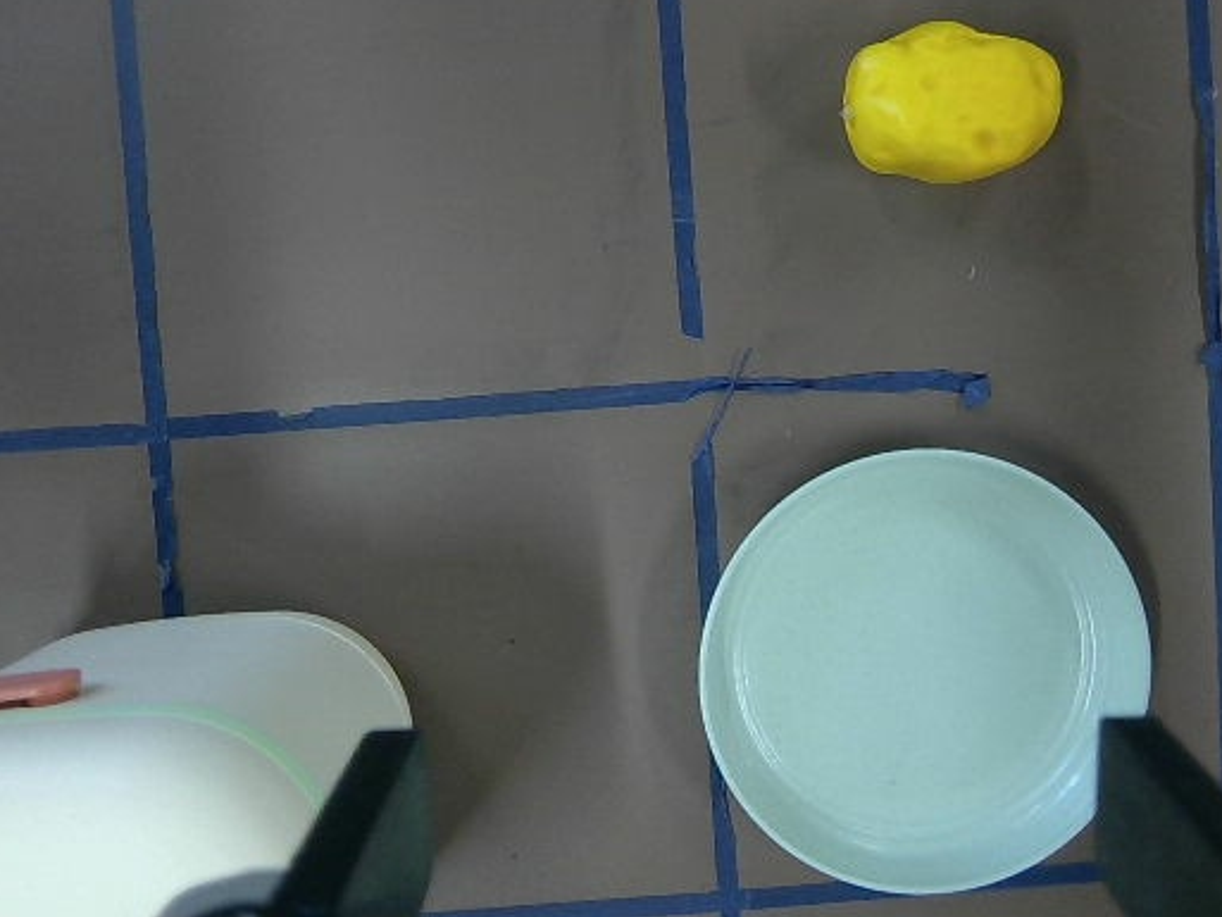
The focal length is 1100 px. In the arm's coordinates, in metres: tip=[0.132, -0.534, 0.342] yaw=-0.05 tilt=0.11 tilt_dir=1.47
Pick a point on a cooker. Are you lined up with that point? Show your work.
Cooker: at (144, 751)
Going straight down, the gripper lands at: (698, 484)
Offset right in the picture ≈ -0.173 m
Offset up in the picture ≈ -0.059 m
Picture right, in the arm's axes = (cos(yaw), sin(yaw)) = (cos(-0.05), sin(-0.05)) = (0.999, -0.050)
Picture up, in the arm's axes = (-sin(yaw), cos(yaw)) = (0.050, 0.999)
Move = offset right · picture right + offset up · picture up = -0.173 · (0.999, -0.050) + (-0.059) · (0.050, 0.999) = (-0.176, -0.050) m
Goal = tip + move = (0.132, -0.534) + (-0.176, -0.050) = (-0.044, -0.584) m
Distance to move = √((-0.176)² + (-0.050)²) = 0.183 m
Lined up (within 0.02 m)? 0.183 ≥ 0.02, so no
